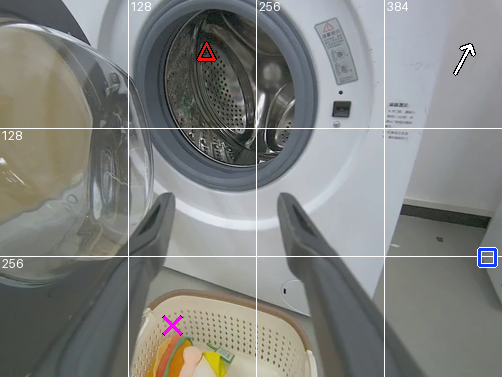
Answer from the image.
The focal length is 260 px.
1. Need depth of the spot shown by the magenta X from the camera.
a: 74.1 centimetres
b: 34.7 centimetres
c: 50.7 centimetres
c
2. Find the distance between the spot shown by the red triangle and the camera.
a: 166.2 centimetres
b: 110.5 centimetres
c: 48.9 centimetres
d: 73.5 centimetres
d
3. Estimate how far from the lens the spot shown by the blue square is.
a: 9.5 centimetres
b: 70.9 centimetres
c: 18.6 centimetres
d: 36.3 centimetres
b
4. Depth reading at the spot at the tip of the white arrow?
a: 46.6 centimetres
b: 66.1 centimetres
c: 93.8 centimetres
b
